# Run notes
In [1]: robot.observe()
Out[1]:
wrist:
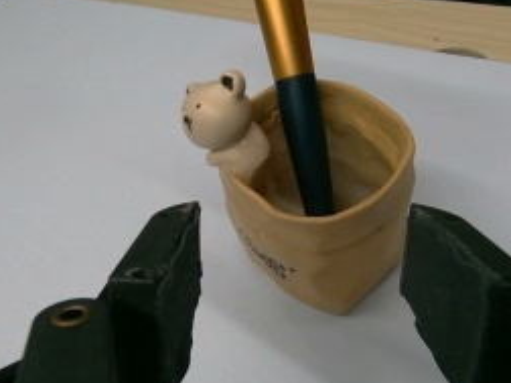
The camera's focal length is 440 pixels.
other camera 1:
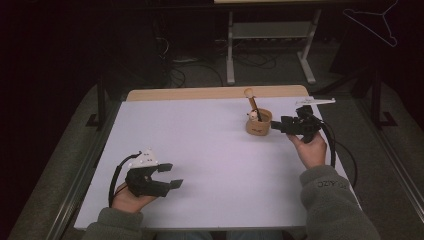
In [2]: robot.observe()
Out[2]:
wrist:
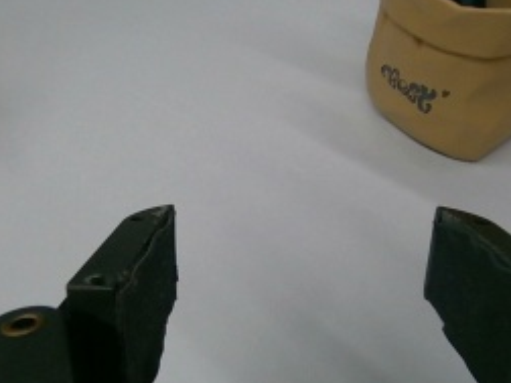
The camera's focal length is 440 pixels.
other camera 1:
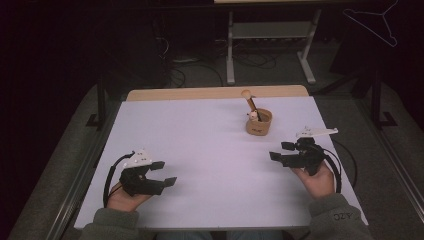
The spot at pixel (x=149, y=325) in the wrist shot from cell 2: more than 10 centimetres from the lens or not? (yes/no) no
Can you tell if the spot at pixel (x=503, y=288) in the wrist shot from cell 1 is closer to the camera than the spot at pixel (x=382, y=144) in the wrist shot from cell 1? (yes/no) yes
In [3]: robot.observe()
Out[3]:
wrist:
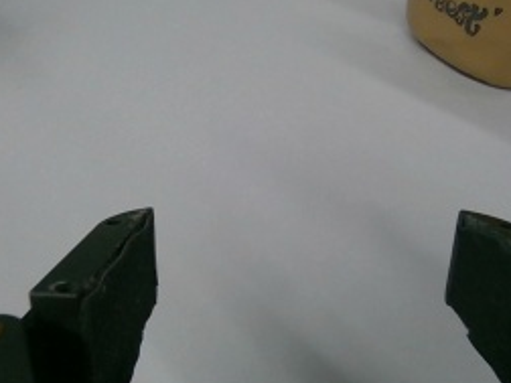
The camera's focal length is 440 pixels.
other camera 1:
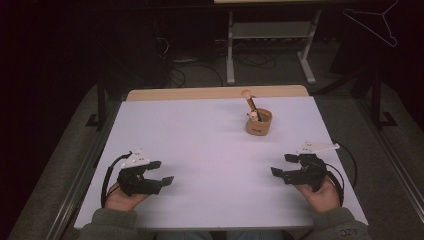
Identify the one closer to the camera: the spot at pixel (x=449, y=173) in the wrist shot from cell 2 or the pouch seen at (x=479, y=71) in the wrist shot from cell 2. the pouch seen at (x=479, y=71) in the wrist shot from cell 2
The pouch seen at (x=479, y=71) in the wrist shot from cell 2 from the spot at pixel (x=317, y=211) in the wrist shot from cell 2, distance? approx. 8.7 centimetres
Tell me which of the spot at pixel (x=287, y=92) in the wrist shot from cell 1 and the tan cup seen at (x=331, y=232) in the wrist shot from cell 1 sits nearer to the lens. the tan cup seen at (x=331, y=232) in the wrist shot from cell 1
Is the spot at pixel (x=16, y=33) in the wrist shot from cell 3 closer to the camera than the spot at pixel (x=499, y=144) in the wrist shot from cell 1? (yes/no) no
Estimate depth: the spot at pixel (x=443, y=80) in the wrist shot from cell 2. approx. 17.9 centimetres
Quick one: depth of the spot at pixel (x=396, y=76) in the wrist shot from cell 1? approx. 29.0 centimetres
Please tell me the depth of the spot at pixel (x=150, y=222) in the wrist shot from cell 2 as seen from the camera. approx. 9.3 centimetres
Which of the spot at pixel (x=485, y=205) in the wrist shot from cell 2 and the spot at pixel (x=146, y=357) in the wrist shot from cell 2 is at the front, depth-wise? the spot at pixel (x=146, y=357) in the wrist shot from cell 2
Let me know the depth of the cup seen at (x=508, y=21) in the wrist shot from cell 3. approx. 18.2 centimetres
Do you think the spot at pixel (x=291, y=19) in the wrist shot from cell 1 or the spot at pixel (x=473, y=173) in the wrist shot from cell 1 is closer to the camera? the spot at pixel (x=291, y=19) in the wrist shot from cell 1
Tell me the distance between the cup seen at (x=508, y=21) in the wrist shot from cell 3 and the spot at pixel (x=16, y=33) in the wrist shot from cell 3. approx. 30.5 centimetres
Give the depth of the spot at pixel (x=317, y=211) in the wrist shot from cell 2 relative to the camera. approx. 20.3 centimetres
